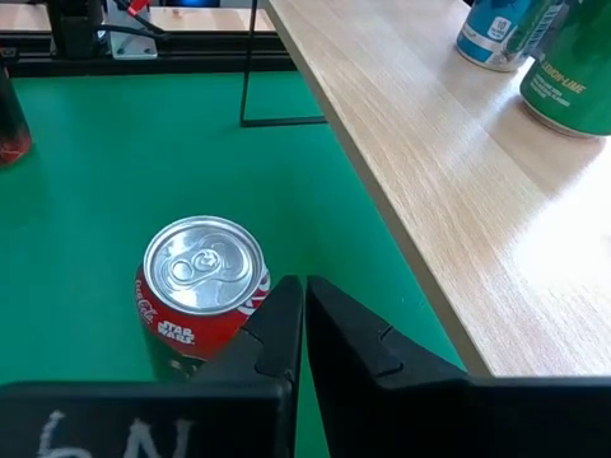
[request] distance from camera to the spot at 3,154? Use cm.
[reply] 33.6 centimetres
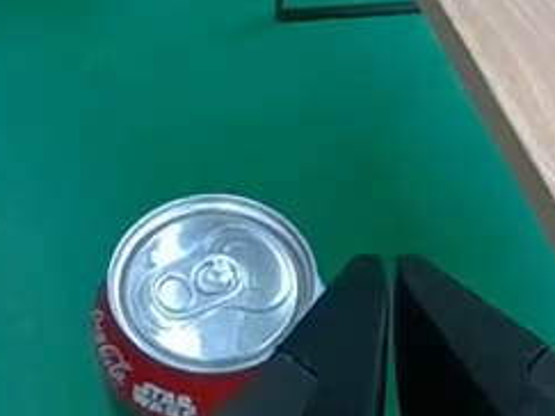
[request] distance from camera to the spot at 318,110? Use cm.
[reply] 40.8 centimetres
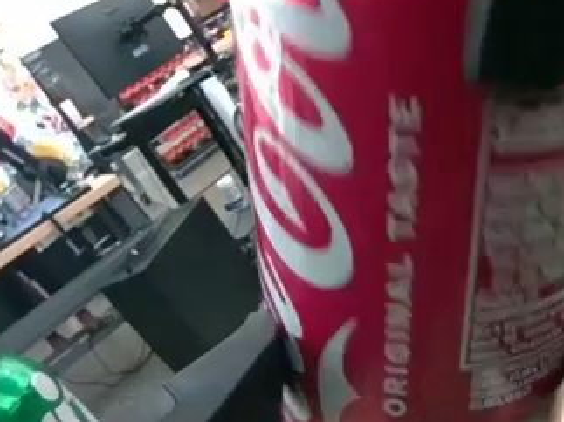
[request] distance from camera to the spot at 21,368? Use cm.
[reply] 19.5 centimetres
